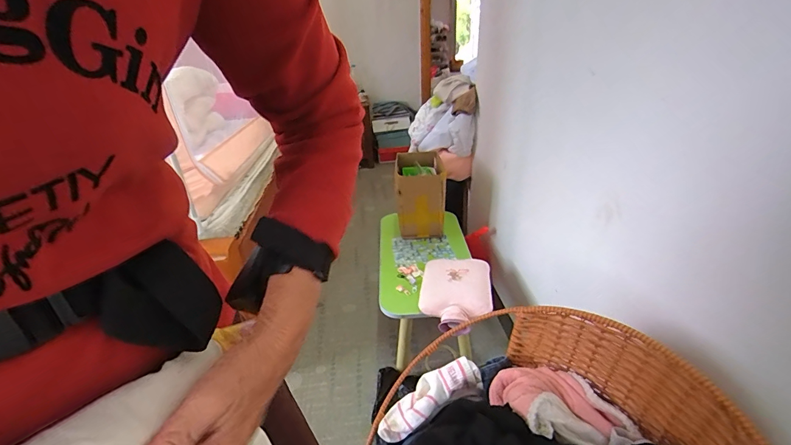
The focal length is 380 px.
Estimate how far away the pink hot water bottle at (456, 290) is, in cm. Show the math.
Endpoints: (418, 299), (492, 299)
True size: about 20.4 cm
Apparent size = 492 - 418 = 74 px
Depth = focal length * true size / apparent size = 380 * 20.4 / 74 = 104.8 cm
